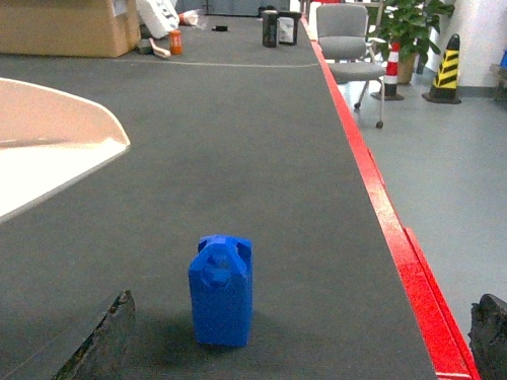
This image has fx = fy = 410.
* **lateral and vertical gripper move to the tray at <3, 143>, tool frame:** left 24.6cm; down 6.5cm
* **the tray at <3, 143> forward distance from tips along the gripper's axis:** 25.5cm
